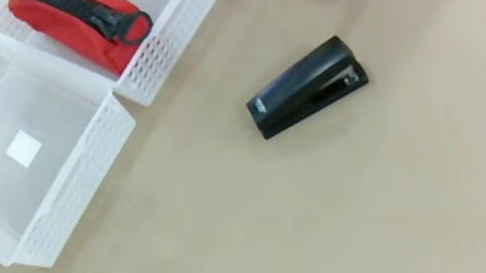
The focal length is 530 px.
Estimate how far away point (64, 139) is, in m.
0.627
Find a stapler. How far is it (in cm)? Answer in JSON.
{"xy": [310, 86], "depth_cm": 47.9}
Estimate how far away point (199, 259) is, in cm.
51.1
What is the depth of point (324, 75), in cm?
47.2
